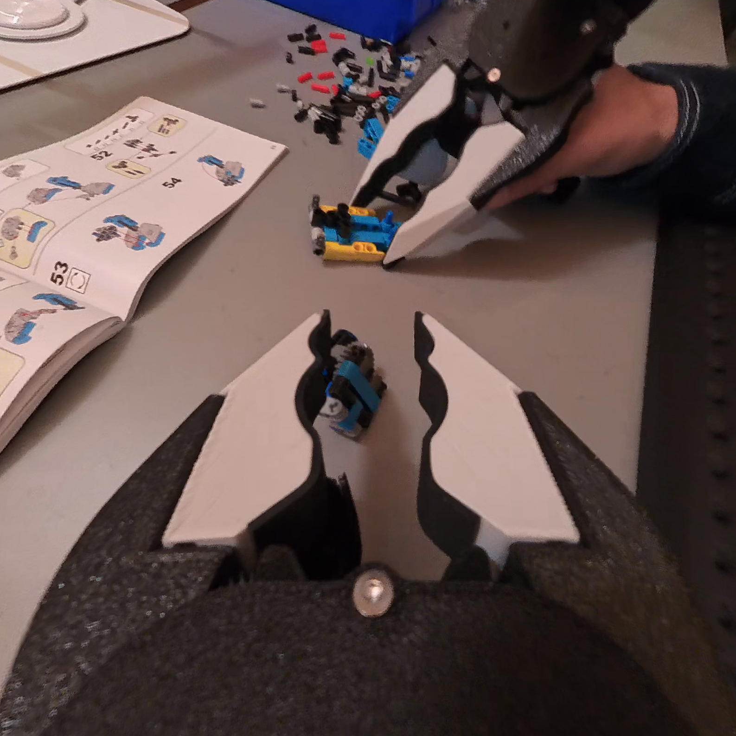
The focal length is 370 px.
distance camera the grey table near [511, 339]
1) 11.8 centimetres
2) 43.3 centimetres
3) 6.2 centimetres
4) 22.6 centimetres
4

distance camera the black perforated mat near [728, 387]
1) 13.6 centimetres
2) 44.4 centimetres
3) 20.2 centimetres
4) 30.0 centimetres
3

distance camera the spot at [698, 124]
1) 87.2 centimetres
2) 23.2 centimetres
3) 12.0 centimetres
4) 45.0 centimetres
2

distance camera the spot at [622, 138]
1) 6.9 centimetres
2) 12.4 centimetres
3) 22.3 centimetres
3

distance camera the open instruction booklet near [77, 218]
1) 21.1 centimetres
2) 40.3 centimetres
1

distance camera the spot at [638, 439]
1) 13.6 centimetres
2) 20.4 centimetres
2

